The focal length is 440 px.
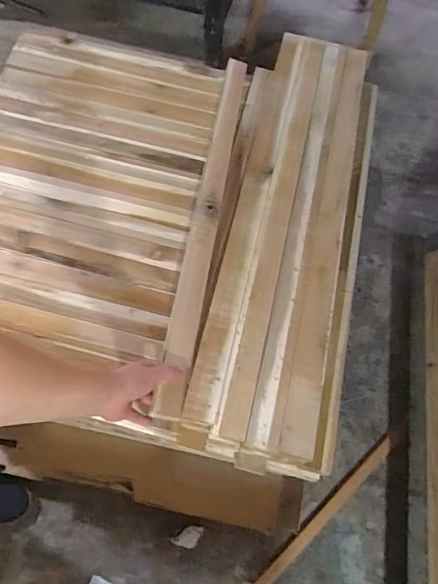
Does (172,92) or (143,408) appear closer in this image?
(143,408)

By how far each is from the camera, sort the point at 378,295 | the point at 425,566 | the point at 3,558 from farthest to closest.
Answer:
the point at 378,295
the point at 3,558
the point at 425,566

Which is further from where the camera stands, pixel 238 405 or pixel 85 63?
pixel 85 63

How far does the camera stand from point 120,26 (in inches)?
62.46

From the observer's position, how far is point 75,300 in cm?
71.7

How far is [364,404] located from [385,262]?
1.365 ft

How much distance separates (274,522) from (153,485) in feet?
0.805

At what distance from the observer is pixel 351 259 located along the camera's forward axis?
72.1 centimetres

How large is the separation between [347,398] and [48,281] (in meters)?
0.747

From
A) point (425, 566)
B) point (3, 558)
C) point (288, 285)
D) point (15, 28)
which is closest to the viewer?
point (288, 285)

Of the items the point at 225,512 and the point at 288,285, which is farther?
the point at 225,512

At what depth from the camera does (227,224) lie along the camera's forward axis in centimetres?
69.6

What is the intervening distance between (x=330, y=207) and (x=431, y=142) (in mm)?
1006

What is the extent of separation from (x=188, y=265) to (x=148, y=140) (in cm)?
31.7

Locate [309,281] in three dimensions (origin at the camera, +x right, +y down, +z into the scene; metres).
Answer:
(0.131, -0.015, 0.645)

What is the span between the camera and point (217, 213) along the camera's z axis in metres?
0.733

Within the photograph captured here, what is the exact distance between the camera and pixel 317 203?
0.711 meters

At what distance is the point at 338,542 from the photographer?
3.111 feet

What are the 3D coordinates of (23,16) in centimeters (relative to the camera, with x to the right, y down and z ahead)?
(-71.5, -100.8, 162.5)

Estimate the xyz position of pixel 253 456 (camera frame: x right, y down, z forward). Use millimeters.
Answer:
(47, 225, 607)

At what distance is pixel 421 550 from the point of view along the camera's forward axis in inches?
32.39

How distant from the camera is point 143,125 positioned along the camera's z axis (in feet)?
2.919

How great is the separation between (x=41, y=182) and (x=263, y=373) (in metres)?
0.542
